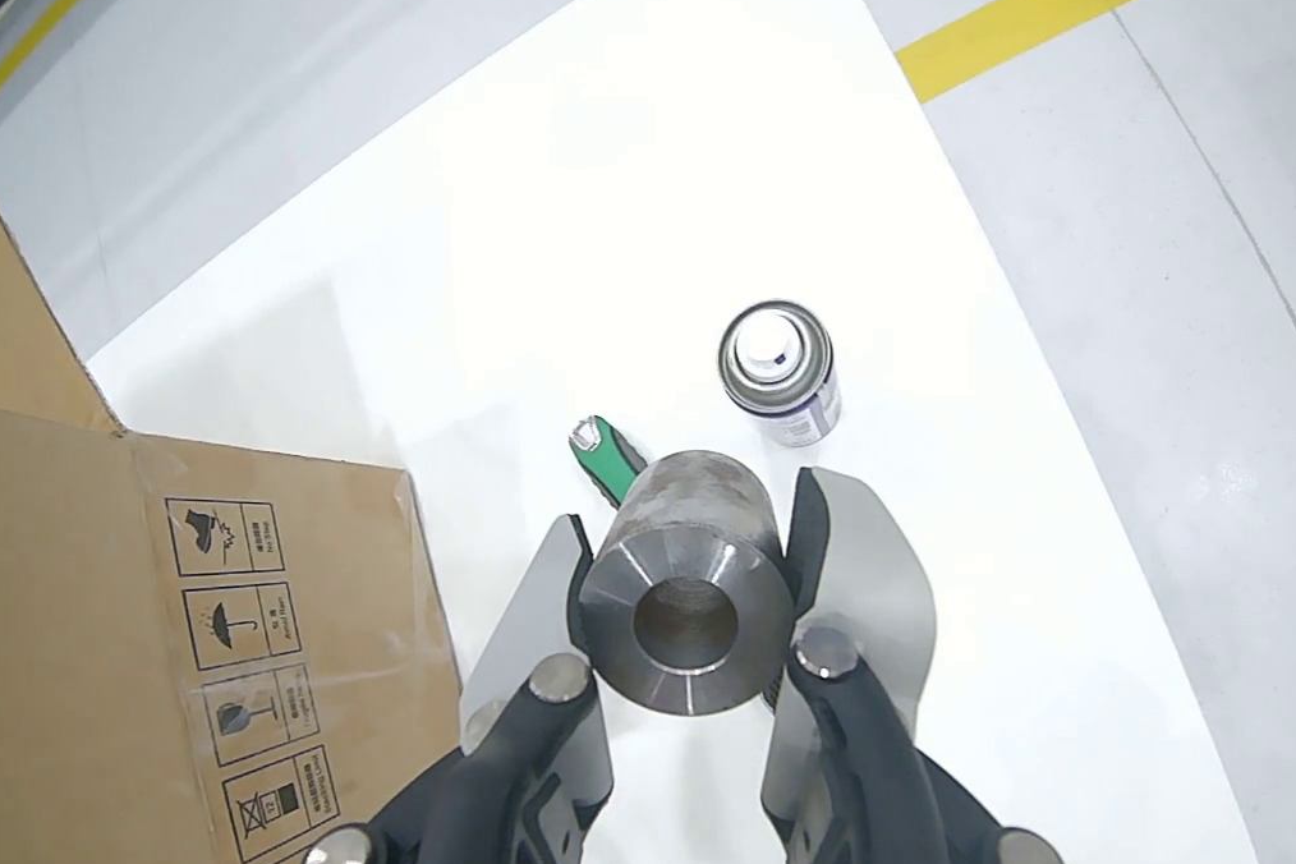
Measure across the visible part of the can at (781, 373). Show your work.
Physical size: about 4.4 cm
Opposite edges: (720, 383), (834, 366)
Size in the image = sqrt((834 - 720)^2 + (383 - 366)^2) = 115 px
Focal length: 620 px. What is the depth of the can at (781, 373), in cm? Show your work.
Depth = focal length * physical size / size in the image = 620 * 4.4 / 115 = 23.7 cm
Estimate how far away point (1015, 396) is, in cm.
29.7
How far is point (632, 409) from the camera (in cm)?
34.7
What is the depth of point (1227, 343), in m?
0.77
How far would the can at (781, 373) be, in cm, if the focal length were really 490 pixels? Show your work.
Depth = focal length * physical size / size in the image = 490 * 4.4 / 115 = 18.7 cm
